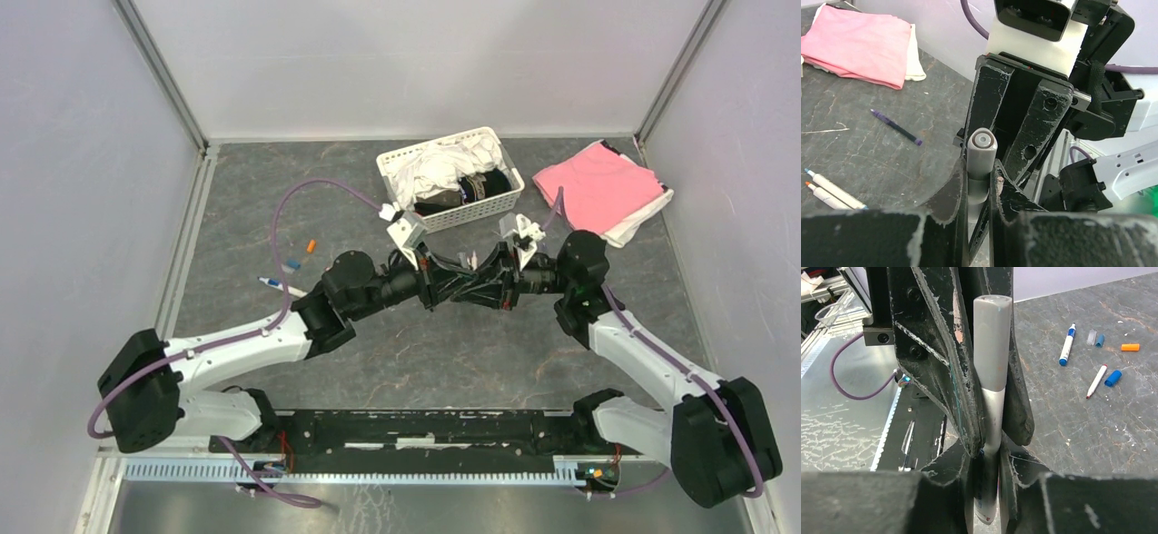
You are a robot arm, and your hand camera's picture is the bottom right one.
The photo places the blue cap near 1112,378 at a depth of forty-one centimetres.
The blue-tipped pen near 1066,343 appears at a camera distance of fifty centimetres.
Looking through the camera, the orange cap near 1130,347 is about forty-five centimetres away.
Between the red-tipped pen near 1096,381 and the grey cap near 993,340, the object deeper in the scene is the red-tipped pen.
The range from the camera to the spot at pixel 896,447 is forty-five centimetres.
Between the spot at pixel 976,420 and the spot at pixel 854,298, the one closer to the camera is the spot at pixel 976,420.
As for the spot at pixel 993,439 and the spot at pixel 916,458, the farther away is the spot at pixel 916,458.
